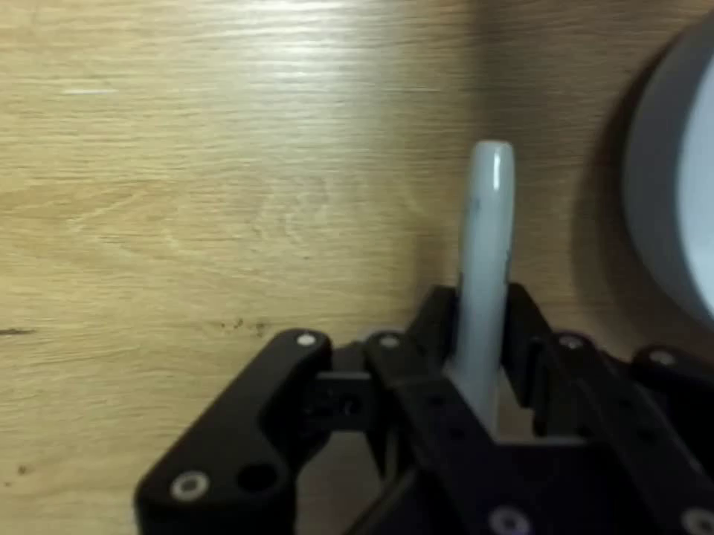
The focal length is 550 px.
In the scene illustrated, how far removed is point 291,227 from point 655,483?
208mm

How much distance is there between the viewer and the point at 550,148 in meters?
0.27

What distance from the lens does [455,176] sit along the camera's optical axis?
0.27 metres

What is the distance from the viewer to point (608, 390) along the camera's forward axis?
10.1 centimetres

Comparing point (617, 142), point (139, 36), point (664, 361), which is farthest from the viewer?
point (617, 142)

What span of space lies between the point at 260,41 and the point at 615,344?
0.23m

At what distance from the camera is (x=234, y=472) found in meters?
0.09

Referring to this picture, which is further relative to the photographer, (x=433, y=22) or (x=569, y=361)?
(x=433, y=22)

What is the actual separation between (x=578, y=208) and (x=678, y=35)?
9.3 centimetres

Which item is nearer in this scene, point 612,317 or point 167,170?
point 167,170

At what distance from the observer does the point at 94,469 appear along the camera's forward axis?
0.916 ft

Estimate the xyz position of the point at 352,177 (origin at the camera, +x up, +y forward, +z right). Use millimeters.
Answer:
(43, 261, -2)

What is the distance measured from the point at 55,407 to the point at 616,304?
0.29 meters

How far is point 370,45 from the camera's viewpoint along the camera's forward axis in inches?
9.88

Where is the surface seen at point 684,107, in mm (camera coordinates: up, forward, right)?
(60, 205, 123)

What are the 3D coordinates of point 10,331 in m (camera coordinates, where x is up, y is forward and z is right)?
(-0.031, 0.264, -0.166)

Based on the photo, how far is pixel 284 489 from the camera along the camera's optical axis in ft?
0.28

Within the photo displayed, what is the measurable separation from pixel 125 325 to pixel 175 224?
0.06 m

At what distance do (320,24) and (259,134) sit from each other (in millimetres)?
57

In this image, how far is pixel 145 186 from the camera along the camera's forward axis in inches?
10.05

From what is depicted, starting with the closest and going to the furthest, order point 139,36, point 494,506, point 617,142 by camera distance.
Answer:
point 494,506, point 139,36, point 617,142

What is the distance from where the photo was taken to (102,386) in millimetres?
272

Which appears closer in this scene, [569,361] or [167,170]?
[569,361]
